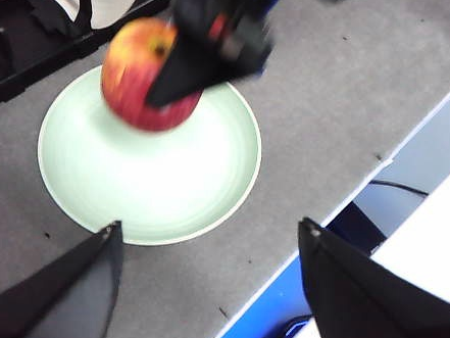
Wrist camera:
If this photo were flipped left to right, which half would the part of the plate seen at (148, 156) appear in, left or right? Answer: right
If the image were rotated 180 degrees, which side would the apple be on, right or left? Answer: right
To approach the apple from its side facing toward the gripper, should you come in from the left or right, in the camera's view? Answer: right
